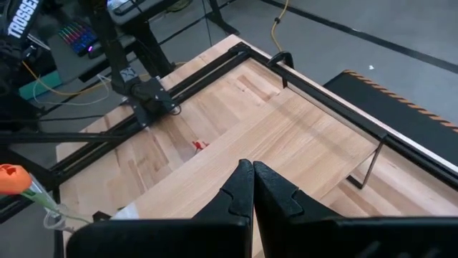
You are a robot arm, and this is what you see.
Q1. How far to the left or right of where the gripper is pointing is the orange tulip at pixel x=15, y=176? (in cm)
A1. 30.7 left

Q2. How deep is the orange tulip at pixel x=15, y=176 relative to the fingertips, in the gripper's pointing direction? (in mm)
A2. 171

